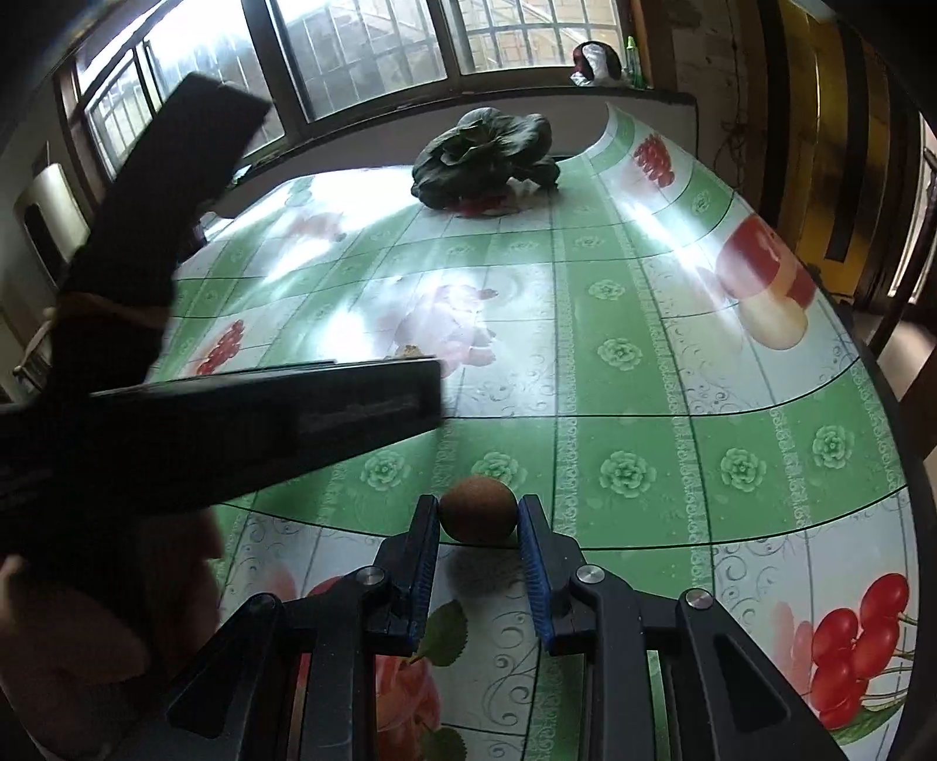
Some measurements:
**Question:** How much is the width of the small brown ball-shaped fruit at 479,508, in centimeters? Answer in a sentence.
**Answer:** I'd estimate 2.5 cm.

